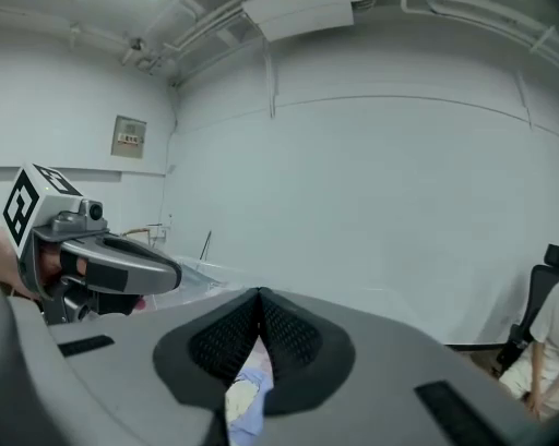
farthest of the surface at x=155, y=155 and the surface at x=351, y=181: The surface at x=155, y=155.
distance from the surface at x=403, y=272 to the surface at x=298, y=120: 5 feet.
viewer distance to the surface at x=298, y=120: 4 feet.
